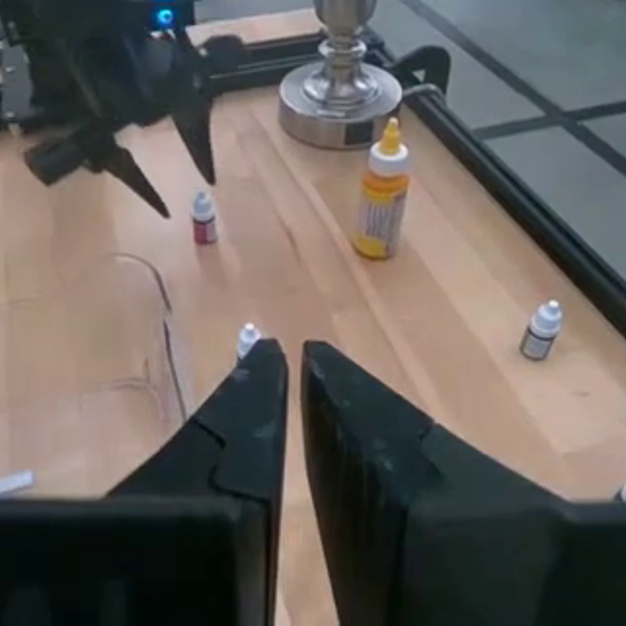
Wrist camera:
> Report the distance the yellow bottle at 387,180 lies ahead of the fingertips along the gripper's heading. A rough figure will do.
36 cm
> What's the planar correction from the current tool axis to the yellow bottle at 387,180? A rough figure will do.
right 10 cm, then down 4 cm
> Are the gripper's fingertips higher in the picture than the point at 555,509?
yes
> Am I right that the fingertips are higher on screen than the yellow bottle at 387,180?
no
